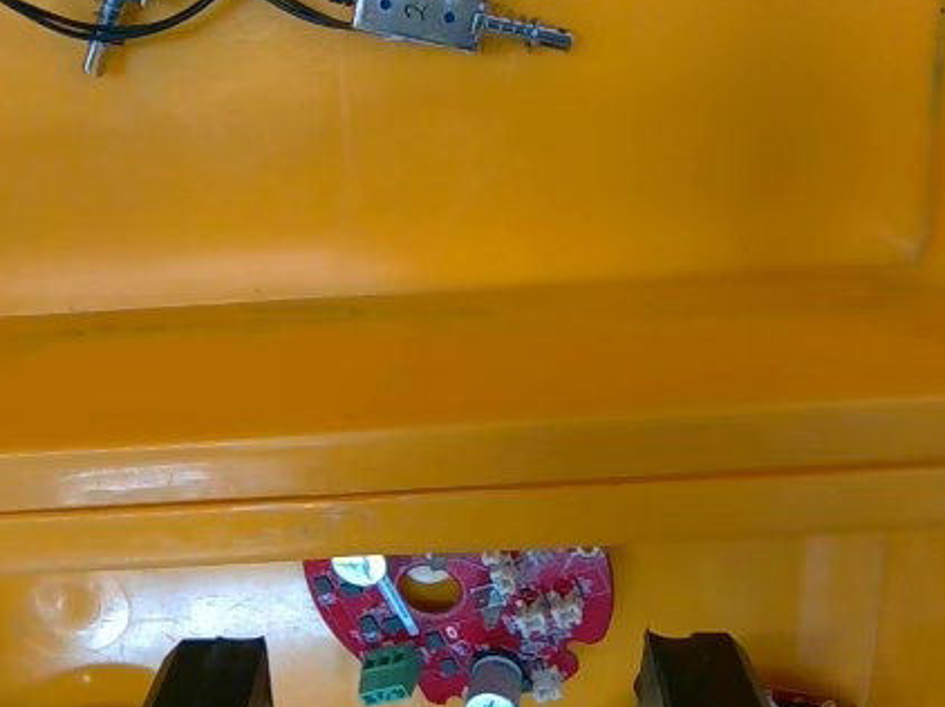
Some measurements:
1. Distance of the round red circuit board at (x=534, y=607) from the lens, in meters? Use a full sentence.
In camera coordinates, the round red circuit board at (x=534, y=607) has a depth of 0.253 meters.
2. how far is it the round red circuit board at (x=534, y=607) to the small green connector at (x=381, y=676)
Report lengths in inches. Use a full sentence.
The actual distance between the round red circuit board at (x=534, y=607) and the small green connector at (x=381, y=676) is close to 2.0 inches.
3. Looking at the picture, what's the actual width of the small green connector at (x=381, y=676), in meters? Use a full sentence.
The small green connector at (x=381, y=676) is approximately 0.017 meters in width.
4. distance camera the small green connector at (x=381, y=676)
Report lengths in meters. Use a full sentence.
The small green connector at (x=381, y=676) has a depth from the camera of 0.262 meters.
